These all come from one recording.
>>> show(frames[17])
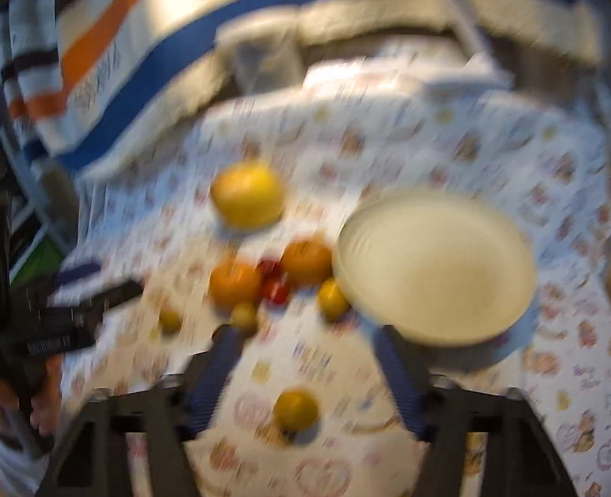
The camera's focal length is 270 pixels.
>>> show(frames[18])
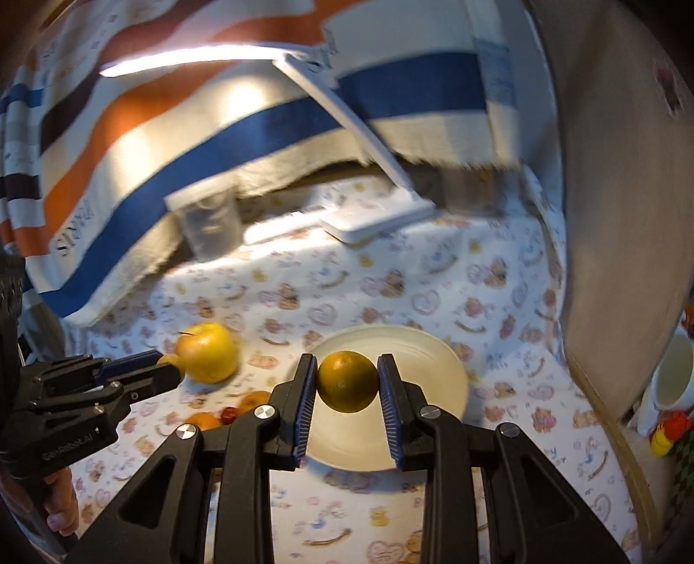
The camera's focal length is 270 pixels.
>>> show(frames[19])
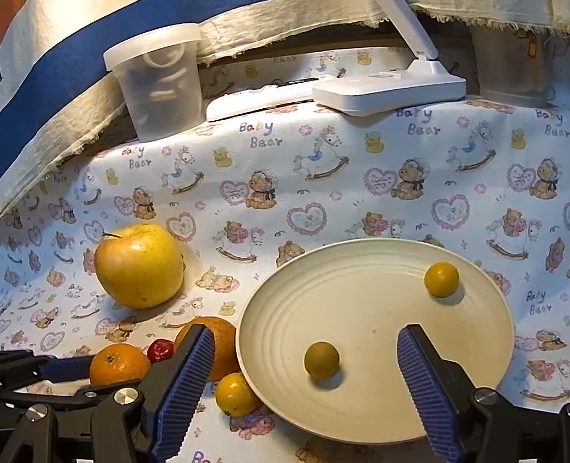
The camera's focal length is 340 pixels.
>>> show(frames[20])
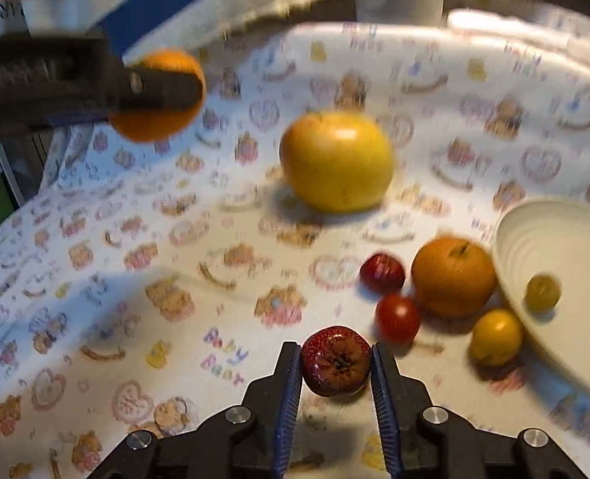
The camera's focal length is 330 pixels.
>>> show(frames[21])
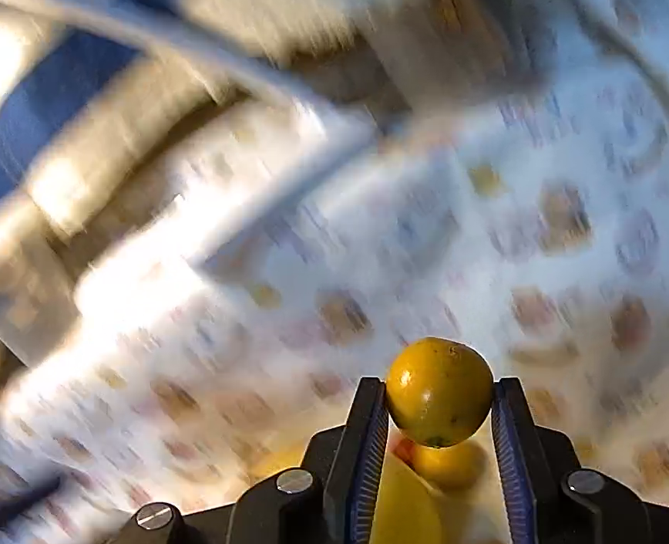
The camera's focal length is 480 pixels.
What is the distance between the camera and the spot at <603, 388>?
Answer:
22.6 cm
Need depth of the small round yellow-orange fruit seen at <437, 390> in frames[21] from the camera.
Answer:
10.8 cm
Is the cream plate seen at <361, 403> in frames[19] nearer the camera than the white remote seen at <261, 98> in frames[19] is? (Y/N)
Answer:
Y
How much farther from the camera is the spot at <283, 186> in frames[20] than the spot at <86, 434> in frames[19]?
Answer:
25.1 cm
